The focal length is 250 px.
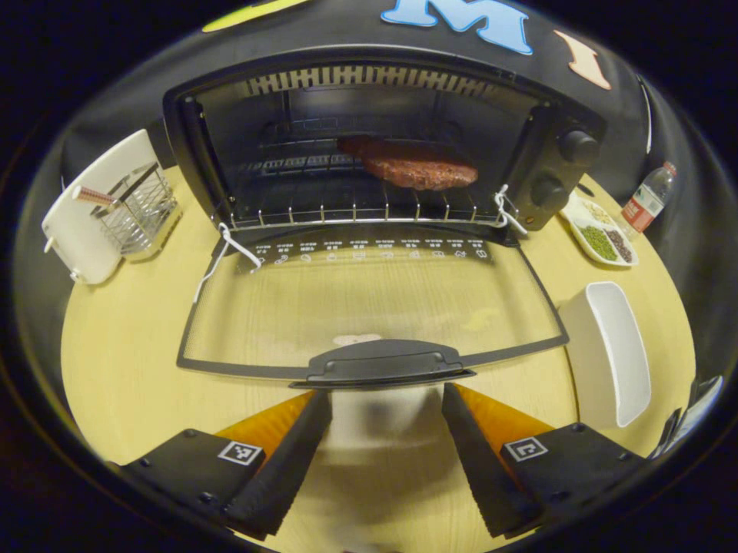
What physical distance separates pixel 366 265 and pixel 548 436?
0.642 ft

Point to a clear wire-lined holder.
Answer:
(141, 208)

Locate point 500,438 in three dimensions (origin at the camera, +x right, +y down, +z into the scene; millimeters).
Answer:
(54, 77, 70)

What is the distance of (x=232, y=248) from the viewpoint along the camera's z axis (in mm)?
216

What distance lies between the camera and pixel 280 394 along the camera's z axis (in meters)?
0.149

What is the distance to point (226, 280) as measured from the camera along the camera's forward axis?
0.205m

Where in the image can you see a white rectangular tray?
(610, 352)

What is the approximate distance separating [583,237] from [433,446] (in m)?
0.318

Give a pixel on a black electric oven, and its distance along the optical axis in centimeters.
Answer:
[557, 165], 14.3 centimeters

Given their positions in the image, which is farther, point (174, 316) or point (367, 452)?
point (174, 316)

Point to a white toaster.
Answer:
[79,212]

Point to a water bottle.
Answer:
(645,204)

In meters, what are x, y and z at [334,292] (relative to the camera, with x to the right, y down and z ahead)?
(-0.028, 0.015, 0.200)

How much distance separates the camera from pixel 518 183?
172 millimetres

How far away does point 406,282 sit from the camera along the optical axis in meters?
0.207

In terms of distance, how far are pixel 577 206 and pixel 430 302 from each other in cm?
33.4

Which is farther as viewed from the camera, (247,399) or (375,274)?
(375,274)

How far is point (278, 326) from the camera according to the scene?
179 mm

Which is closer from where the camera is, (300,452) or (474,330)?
(300,452)

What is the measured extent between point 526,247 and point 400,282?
160 millimetres

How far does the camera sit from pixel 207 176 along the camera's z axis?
0.155 metres

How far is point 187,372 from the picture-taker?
0.151 meters
